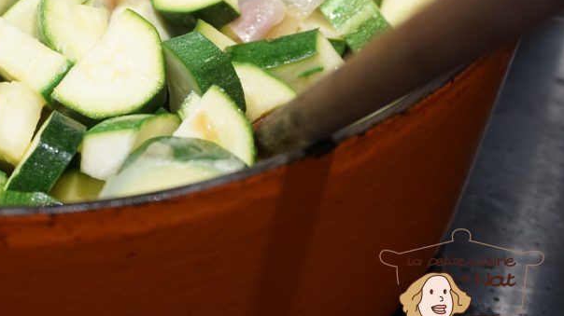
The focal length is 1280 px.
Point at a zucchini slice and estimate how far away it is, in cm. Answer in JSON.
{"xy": [170, 167], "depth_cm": 42.6}
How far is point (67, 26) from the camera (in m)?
0.519
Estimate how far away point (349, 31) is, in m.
0.540
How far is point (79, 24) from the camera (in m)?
0.522
